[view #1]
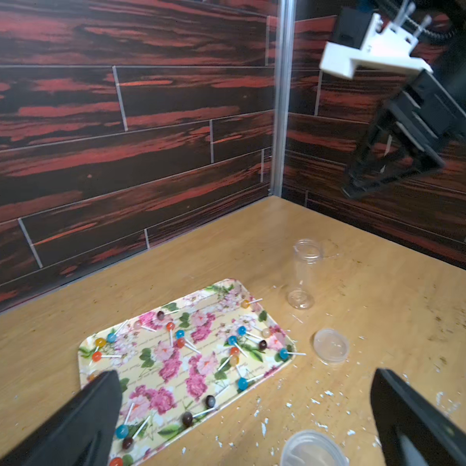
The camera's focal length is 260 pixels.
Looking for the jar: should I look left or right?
right
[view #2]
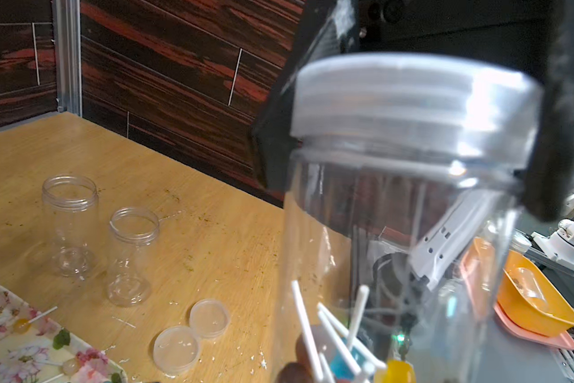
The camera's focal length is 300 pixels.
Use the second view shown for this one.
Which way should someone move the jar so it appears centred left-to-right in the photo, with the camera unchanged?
right
